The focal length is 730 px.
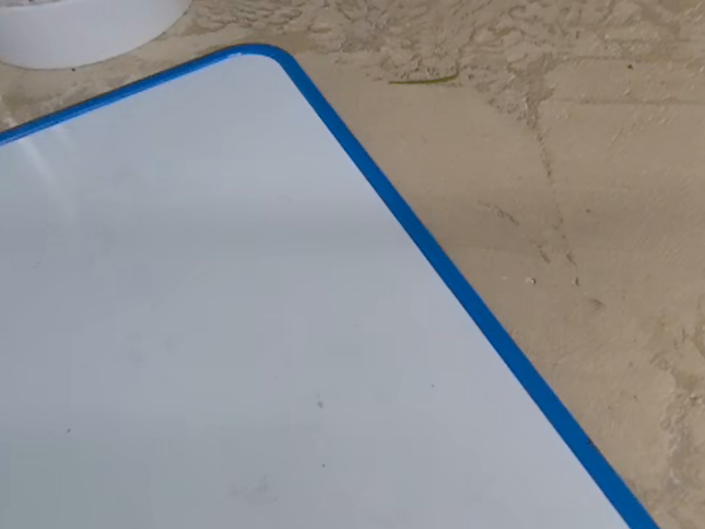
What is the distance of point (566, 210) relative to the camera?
0.232 m

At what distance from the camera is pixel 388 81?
291 mm

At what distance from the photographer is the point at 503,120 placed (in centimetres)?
26.6

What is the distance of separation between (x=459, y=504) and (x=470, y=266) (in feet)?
0.246

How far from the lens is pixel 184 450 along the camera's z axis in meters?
0.200

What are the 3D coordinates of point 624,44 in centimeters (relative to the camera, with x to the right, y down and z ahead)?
(10.7, -8.0, 28.3)

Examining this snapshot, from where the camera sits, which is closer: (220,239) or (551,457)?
(551,457)

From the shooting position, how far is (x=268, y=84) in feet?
0.986

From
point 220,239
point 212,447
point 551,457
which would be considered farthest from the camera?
point 220,239

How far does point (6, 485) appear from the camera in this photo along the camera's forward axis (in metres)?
0.204

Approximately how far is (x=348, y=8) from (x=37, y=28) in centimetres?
11.4

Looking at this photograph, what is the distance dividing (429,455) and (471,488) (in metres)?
0.014

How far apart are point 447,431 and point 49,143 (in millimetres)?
180

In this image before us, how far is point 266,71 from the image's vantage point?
1.007 feet

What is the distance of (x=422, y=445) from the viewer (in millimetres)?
187

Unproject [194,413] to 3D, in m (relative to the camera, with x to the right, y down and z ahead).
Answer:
(-0.039, 0.038, 0.207)

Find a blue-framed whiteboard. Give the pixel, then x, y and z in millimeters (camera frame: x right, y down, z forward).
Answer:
(87,445), at (-65, 45, 207)
